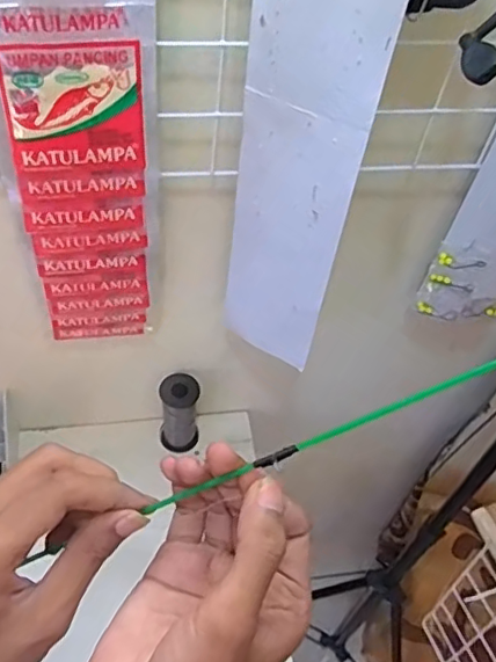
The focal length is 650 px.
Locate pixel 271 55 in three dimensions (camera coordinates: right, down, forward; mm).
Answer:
(16, -194, 451)

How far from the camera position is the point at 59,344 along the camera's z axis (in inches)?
28.42

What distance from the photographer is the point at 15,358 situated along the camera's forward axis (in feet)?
2.380

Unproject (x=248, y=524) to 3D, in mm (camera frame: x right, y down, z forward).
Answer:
(0, 80, 273)

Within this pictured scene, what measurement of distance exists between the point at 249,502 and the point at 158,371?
0.506 m

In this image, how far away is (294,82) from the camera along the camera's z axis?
0.457 m

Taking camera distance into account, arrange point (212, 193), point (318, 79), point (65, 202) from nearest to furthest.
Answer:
point (318, 79) → point (65, 202) → point (212, 193)

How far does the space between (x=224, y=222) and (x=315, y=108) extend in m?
0.183

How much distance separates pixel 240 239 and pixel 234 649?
390 millimetres

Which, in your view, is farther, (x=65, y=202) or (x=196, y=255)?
(x=196, y=255)

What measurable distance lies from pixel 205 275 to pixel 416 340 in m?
0.292

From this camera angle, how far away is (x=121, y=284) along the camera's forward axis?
620 mm

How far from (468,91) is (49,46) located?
0.332m

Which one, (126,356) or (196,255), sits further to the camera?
(126,356)

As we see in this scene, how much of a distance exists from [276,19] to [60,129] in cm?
17.1

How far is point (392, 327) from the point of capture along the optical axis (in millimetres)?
784

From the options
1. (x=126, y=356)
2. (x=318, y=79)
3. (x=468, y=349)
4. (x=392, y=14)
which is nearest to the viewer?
(x=392, y=14)

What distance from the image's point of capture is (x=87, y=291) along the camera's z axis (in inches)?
24.35

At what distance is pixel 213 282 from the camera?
689 mm

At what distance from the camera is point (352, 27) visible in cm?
41.7

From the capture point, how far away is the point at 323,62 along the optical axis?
0.439 meters

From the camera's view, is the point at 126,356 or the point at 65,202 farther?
the point at 126,356

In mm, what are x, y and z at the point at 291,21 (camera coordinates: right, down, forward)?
(28, -206, 428)
